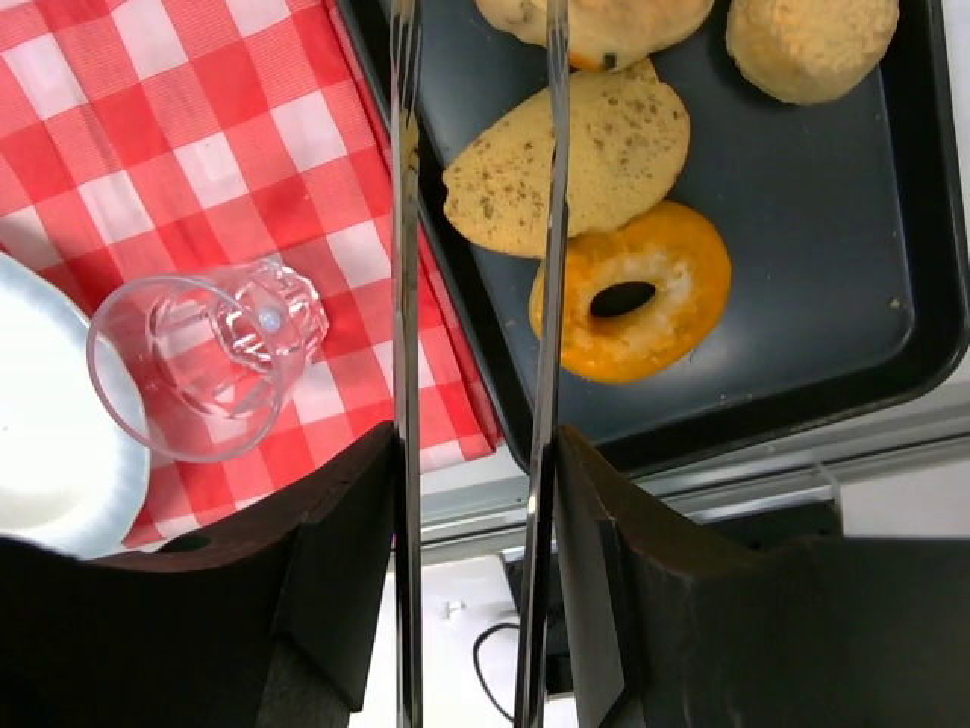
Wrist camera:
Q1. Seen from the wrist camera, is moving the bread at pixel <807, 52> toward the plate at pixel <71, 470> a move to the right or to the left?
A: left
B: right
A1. A: left

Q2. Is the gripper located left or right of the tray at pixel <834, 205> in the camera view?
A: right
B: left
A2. B: left

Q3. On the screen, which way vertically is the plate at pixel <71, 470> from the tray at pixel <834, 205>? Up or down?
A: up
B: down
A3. B: down

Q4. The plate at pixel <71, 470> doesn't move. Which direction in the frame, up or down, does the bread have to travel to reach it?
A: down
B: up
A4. A: down

